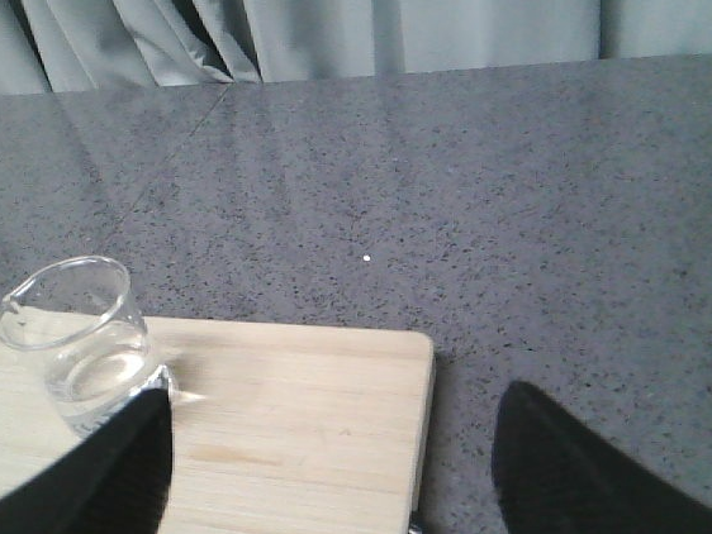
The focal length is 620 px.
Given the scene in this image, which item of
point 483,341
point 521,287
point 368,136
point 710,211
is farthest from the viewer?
point 368,136

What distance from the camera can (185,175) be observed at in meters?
0.454

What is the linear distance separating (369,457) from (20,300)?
14.2 centimetres

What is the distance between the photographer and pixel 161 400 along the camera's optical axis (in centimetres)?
10.5

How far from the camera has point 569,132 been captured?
16.72 inches

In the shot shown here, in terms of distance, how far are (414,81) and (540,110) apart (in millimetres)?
120

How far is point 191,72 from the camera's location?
585 mm

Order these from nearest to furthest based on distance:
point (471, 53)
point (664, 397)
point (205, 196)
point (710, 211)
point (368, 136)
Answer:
1. point (664, 397)
2. point (710, 211)
3. point (205, 196)
4. point (368, 136)
5. point (471, 53)

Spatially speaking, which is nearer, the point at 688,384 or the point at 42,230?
the point at 688,384

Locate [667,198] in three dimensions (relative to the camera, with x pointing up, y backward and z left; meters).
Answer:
(0.039, -0.353, -0.173)

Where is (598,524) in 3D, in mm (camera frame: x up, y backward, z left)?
(-32, -79, -30)

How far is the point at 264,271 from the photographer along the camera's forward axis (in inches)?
13.74

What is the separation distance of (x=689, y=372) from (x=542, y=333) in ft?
0.193

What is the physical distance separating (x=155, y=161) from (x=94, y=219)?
7.8cm

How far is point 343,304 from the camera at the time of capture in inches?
12.54

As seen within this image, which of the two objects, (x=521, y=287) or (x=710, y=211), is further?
(x=710, y=211)

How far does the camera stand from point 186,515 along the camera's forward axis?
0.709 ft

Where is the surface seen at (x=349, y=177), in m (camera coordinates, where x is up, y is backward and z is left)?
(0.060, -0.418, 0.005)

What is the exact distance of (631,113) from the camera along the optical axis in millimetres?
433

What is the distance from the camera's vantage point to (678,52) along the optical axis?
50.0 cm

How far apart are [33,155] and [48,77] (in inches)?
6.07

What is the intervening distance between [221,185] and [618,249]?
260mm

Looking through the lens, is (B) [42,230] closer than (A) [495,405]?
No
